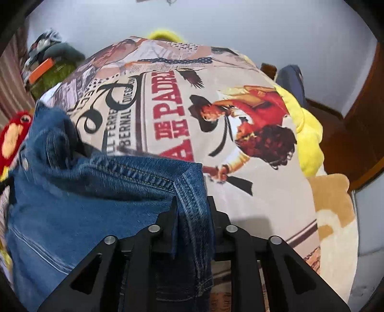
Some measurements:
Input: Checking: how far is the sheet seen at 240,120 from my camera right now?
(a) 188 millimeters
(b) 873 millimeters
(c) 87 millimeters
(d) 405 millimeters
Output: a
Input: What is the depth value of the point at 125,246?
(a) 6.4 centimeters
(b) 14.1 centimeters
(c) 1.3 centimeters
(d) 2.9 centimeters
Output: a
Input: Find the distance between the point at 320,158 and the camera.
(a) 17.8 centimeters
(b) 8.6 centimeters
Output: a
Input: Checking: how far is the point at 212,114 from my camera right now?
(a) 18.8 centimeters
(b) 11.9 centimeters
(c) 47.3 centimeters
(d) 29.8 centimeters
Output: a
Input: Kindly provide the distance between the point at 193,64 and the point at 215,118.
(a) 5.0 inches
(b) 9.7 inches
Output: b
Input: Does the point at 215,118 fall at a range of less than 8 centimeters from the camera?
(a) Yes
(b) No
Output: b
